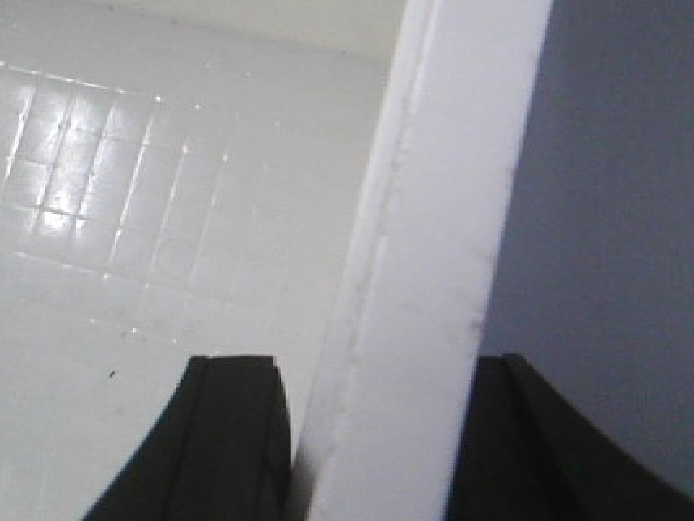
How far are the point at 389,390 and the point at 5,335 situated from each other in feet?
0.937

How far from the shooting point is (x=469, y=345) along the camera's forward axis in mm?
81

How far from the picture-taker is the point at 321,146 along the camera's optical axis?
31.6cm

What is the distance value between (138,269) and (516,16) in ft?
0.852

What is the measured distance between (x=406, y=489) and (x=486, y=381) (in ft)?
0.096

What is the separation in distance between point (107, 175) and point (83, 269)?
0.129 feet

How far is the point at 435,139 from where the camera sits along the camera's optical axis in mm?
83

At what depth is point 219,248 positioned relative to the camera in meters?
0.318

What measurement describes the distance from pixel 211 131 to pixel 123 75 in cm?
4.5

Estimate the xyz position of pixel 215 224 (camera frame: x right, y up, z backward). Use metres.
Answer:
(-0.052, 0.015, -0.318)

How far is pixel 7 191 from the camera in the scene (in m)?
0.333

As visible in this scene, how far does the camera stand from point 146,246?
32.2 cm

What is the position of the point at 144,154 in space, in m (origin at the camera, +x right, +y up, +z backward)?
(-0.082, 0.043, -0.324)

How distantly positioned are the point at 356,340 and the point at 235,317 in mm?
239

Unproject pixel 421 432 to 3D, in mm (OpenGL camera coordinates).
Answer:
(7, -17, -80)

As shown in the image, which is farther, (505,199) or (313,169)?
(313,169)

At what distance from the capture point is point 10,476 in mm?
322

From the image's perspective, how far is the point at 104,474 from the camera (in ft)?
1.043

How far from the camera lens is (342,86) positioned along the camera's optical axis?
12.48 inches

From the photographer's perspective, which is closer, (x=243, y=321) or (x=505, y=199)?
(x=505, y=199)

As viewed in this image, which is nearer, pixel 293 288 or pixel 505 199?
pixel 505 199
